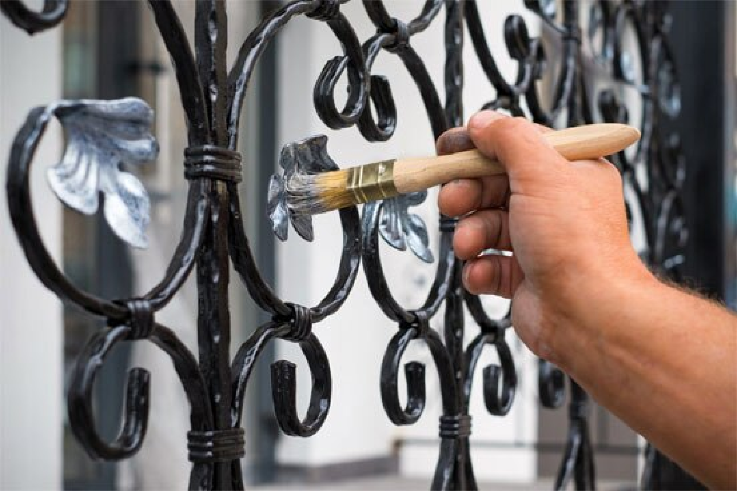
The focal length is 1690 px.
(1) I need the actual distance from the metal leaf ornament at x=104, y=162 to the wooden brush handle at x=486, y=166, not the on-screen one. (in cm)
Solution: 26.5
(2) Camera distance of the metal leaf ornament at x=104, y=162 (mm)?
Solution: 895
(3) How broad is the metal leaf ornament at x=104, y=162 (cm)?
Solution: 6.0
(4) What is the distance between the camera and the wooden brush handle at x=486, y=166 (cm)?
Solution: 105.2
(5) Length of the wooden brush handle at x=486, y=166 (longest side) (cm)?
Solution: 15.5
